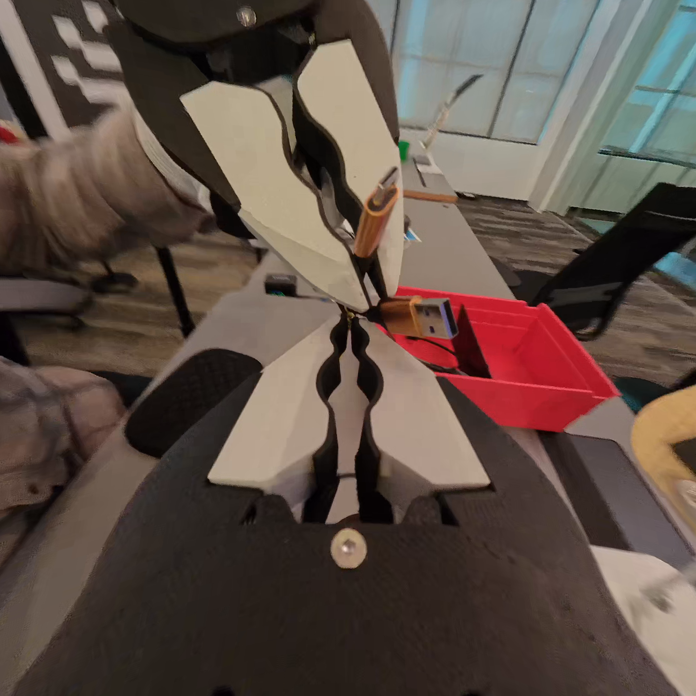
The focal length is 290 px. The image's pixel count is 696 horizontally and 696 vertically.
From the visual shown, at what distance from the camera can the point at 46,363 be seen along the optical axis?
4.502 ft

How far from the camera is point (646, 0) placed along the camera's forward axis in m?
3.002

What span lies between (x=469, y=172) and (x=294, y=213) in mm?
5318

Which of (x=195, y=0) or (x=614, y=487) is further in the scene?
(x=614, y=487)

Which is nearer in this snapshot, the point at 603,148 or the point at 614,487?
the point at 614,487

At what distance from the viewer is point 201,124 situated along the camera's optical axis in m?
0.097

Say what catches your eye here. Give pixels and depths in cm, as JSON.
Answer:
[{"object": "USB-A plug", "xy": [418, 318], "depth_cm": 10.0}]

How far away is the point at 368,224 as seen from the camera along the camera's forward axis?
0.080 meters

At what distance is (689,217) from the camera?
2.803 ft

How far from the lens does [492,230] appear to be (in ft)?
11.407

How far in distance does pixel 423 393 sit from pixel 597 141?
559.7 centimetres

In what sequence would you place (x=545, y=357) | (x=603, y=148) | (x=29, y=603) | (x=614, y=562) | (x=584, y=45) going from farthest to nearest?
1. (x=603, y=148)
2. (x=584, y=45)
3. (x=545, y=357)
4. (x=614, y=562)
5. (x=29, y=603)

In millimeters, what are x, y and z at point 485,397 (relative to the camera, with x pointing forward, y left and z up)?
(384, -181, -66)

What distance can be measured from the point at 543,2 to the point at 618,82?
1.258 m

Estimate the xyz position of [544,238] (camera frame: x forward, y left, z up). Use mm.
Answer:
(3422, -2305, 1281)

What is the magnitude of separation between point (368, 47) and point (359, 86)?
0.63 inches

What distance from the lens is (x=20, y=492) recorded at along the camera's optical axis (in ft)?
0.851

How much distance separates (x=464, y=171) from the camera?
4375 mm
